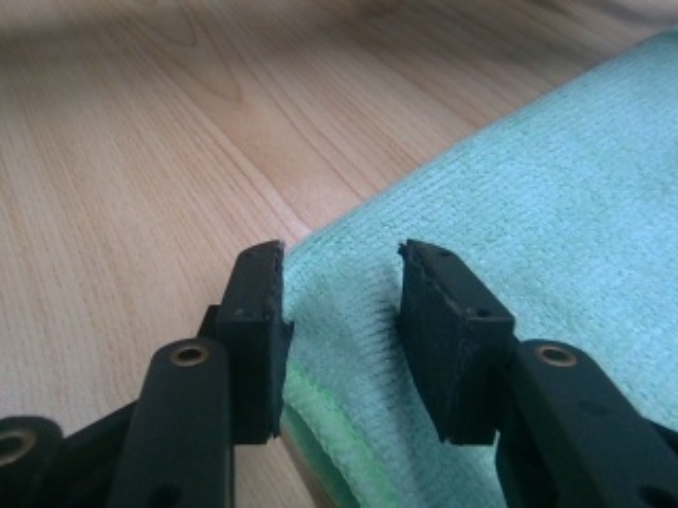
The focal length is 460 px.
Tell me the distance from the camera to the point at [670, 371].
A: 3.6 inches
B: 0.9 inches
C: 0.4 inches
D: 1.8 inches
A
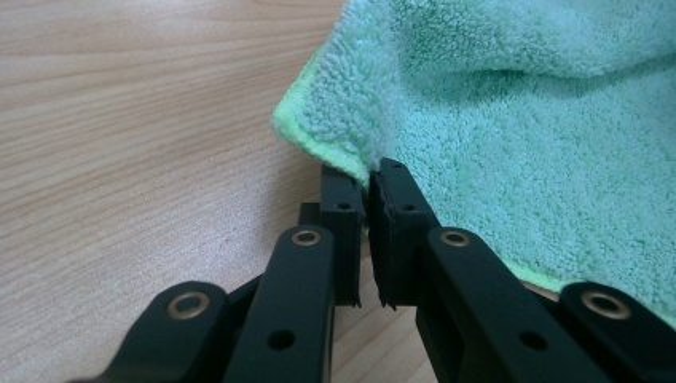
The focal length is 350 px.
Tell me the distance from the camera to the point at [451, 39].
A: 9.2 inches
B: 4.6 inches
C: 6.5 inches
B
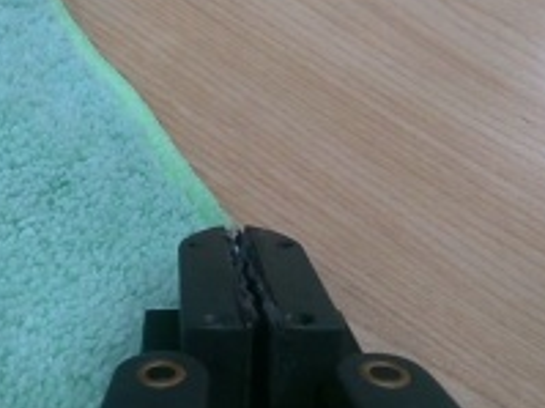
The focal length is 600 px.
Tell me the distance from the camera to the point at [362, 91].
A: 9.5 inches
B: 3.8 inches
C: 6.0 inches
C
